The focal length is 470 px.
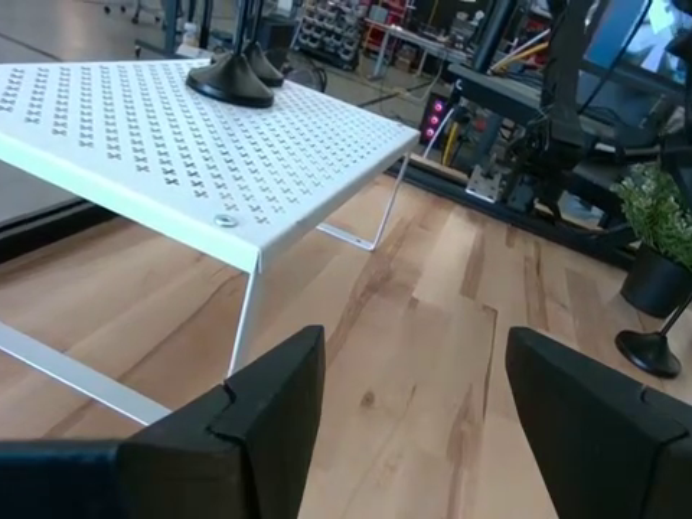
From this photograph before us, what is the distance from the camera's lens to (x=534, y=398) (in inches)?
3.53

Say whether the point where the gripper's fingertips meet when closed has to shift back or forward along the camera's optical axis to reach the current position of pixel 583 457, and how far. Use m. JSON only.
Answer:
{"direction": "back", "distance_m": 0.036}

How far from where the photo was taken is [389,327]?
16.71 inches

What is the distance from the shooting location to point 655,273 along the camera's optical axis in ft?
1.93

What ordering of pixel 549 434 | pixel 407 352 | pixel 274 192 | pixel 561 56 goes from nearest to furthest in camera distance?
pixel 549 434, pixel 274 192, pixel 407 352, pixel 561 56

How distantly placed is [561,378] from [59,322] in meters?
0.36

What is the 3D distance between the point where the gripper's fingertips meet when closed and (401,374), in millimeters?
283

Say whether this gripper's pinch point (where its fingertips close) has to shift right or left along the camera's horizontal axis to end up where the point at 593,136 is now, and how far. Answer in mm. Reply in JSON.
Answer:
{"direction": "right", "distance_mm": 335}

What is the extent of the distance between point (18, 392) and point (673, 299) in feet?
2.28

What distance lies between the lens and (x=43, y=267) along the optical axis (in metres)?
0.39

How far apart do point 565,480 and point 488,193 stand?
70.9 cm

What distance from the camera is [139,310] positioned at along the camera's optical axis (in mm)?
371

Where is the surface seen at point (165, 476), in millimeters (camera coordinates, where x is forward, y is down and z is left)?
(42, 19, 16)

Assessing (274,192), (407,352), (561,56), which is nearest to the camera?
(274,192)

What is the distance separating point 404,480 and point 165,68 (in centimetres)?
35.7

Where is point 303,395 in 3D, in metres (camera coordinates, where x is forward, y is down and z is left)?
(0.085, 0.025, 0.008)

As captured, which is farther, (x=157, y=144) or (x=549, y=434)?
(x=157, y=144)

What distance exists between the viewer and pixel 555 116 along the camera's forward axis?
63.3cm

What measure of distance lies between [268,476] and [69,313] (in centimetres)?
34.1

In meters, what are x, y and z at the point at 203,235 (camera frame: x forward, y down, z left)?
(0.202, -0.010, 0.060)

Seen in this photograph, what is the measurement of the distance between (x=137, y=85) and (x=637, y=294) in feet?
2.08

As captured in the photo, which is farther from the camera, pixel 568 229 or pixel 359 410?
pixel 568 229

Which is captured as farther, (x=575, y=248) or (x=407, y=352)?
(x=575, y=248)

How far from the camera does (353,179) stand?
291mm

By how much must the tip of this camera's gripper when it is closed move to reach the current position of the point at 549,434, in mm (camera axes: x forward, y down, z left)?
(-25, 12, -21)

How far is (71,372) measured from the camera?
308 mm

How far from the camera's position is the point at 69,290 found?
1.215 ft
